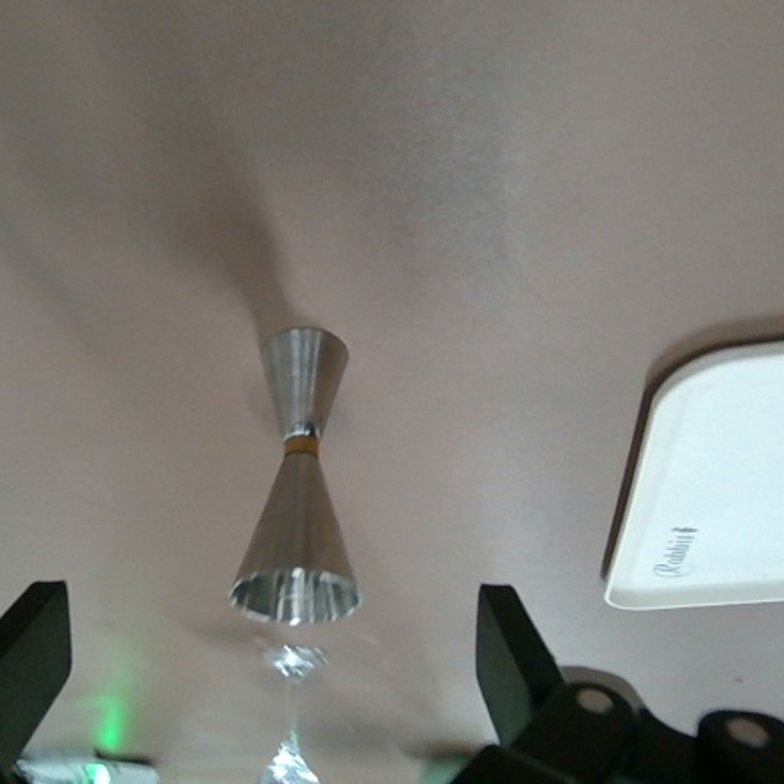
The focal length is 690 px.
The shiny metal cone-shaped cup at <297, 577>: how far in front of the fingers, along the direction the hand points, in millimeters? 85
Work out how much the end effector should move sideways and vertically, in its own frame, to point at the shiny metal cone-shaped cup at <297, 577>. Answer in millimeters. right: 3, down: 23
